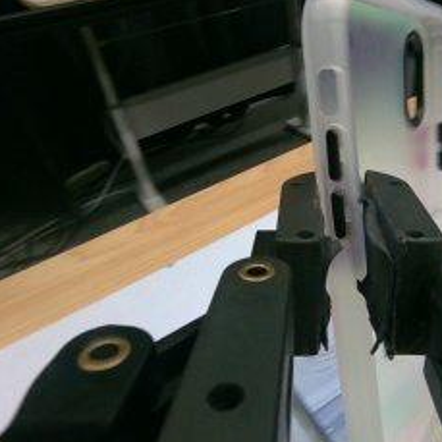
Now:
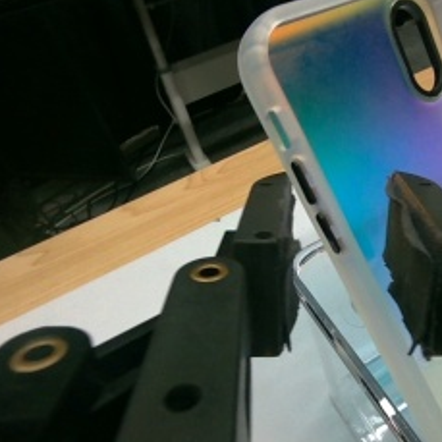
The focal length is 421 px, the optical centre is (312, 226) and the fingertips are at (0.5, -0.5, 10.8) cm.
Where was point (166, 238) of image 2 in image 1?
[116, 284]
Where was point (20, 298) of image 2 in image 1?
out of view
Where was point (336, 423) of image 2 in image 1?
out of view
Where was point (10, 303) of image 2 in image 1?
out of view
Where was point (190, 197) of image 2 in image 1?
[140, 241]
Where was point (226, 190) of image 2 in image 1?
[179, 233]
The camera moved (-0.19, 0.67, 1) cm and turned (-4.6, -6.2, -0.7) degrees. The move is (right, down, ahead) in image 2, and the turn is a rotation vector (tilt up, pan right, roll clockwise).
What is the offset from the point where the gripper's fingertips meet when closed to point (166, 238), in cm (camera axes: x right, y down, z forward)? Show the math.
Same point in image 1: (116, 284)
Lens distortion: small
With the camera's turn undone = (116, 284) rotated by (4.6, 6.2, 0.7) degrees = (170, 246)
Shift in y = 246 − 238 = 8 px, too small to triangulate
Estimated depth ≈ 28.6 cm
Right of the camera = (x − centre x) × depth ÷ focal length = (166 − 312) × 28.6 ÷ 421 = -9.9 cm
Down from the camera = (y − centre y) × depth ÷ focal length = (238 − 226) × 28.6 ÷ 421 = 0.8 cm
From the fingertips = (right, down, depth) − fingertips = (-9.9, 0.8, 28.6) − (0.5, -0.5, 10.8) = (-10.4, 1.3, 17.8) cm
Between the fingers? no
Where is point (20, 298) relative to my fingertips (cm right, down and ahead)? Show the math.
Same point in image 1: out of view, so can't triangulate
Estimated depth ≈ 26.5 cm
Right of the camera ≈ -18.6 cm
Down from the camera ≈ 4.6 cm
From the fingertips = (right, down, depth) − fingertips = (-18.6, 4.6, 26.5) − (0.5, -0.5, 10.8) = (-19.1, 5.1, 15.7) cm
Between the fingers? no
